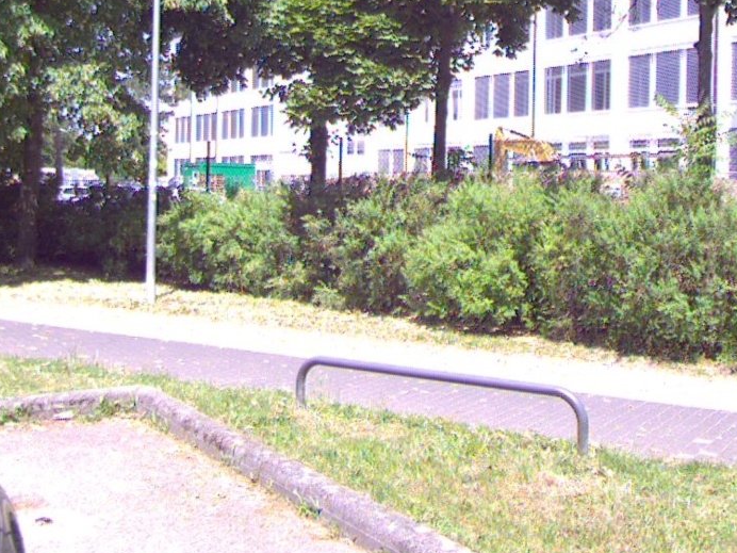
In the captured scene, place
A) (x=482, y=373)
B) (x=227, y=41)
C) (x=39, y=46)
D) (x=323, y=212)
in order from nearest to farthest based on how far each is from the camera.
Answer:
(x=482, y=373)
(x=323, y=212)
(x=39, y=46)
(x=227, y=41)

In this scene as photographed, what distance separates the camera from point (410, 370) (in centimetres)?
868

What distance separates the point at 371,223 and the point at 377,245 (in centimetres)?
32

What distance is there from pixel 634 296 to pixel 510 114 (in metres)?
54.5

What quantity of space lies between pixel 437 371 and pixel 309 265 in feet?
16.9

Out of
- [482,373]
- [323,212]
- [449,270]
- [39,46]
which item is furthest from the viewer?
[39,46]

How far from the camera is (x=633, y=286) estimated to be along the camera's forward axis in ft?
33.0

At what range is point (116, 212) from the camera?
1602 centimetres

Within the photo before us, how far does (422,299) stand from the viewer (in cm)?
1178

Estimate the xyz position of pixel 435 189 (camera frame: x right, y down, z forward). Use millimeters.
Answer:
(815, -1047, 12985)

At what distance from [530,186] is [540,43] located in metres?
51.1

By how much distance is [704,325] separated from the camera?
9882mm

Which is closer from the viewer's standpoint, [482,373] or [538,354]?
[482,373]

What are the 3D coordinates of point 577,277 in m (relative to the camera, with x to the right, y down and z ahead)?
(2.08, 0.00, 10.58)

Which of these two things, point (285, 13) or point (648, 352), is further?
point (285, 13)

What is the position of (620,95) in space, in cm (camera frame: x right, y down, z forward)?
(1339, -933, 5582)

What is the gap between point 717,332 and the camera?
9808mm

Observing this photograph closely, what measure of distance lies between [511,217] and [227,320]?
3.22 meters

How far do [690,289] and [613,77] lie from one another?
48339 mm

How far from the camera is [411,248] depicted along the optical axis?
456 inches

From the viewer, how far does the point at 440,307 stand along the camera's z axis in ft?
38.7

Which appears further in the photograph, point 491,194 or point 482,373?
point 491,194

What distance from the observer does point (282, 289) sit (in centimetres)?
1402
